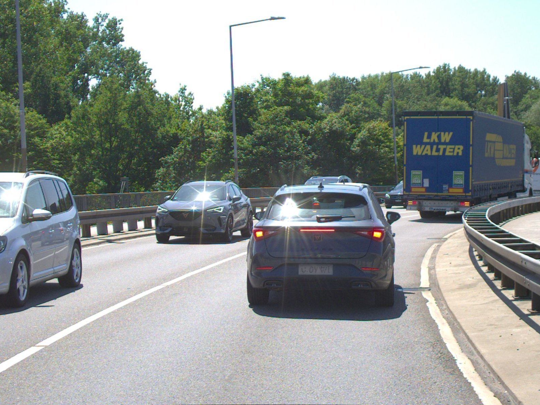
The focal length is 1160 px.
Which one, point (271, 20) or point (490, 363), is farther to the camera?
point (271, 20)

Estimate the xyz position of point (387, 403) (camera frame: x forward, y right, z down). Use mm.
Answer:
(7945, 810, 1367)

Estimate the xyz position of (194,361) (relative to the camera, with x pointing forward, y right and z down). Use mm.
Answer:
(9604, -630, 1315)

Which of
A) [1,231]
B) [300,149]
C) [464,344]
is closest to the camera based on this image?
[464,344]

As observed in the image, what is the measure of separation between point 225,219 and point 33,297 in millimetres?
14258

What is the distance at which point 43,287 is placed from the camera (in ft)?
46.0

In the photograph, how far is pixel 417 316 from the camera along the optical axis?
1283 cm

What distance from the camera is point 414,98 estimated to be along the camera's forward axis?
42427mm

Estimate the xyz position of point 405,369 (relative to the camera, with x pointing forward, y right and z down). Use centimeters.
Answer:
(943, 110, 135)

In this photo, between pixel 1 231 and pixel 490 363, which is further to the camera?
pixel 1 231

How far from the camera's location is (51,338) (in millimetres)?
10974

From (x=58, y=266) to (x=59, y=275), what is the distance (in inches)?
4.6

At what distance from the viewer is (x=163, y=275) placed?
60.5 ft

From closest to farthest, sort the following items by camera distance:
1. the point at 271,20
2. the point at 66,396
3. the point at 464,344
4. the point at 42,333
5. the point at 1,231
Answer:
the point at 66,396 → the point at 464,344 → the point at 42,333 → the point at 1,231 → the point at 271,20

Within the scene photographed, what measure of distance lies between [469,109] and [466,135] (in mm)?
948

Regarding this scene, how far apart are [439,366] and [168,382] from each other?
2225mm

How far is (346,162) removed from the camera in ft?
250

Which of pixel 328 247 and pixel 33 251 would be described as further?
pixel 33 251

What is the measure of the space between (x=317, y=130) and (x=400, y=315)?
214 ft

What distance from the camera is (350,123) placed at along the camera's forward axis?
74.9 meters

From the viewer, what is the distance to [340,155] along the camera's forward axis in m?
74.9

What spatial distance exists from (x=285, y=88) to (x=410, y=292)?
6485 centimetres

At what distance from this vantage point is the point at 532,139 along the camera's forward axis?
53709 millimetres
